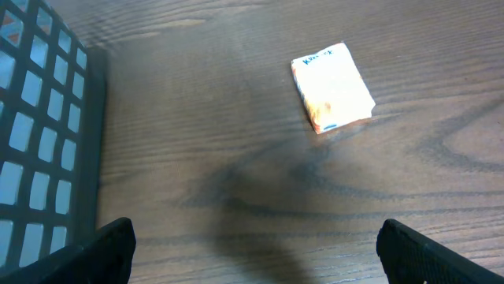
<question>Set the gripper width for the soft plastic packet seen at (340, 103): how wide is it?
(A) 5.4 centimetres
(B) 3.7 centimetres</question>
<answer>A</answer>
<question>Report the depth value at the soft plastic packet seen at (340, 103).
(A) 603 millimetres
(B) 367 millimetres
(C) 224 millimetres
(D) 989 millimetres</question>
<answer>C</answer>
